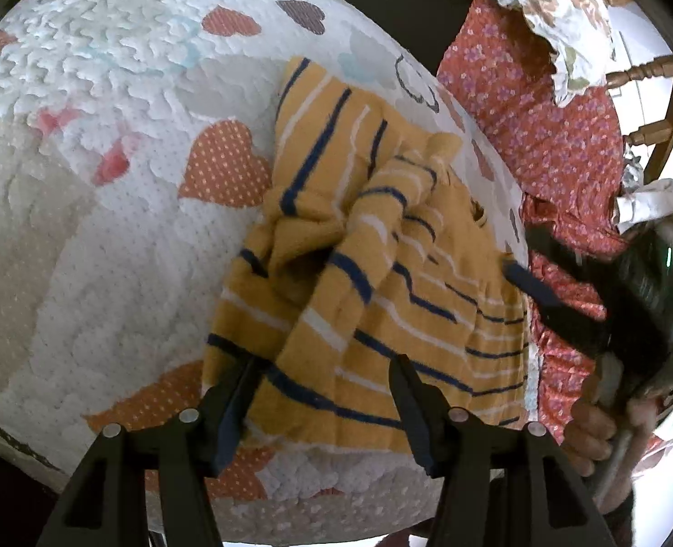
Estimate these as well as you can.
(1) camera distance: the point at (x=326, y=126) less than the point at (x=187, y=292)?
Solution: no
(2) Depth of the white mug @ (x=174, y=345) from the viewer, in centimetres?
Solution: I can't find the white mug in this picture.
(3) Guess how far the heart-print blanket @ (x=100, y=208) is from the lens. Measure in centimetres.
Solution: Maybe 9.1 centimeters.
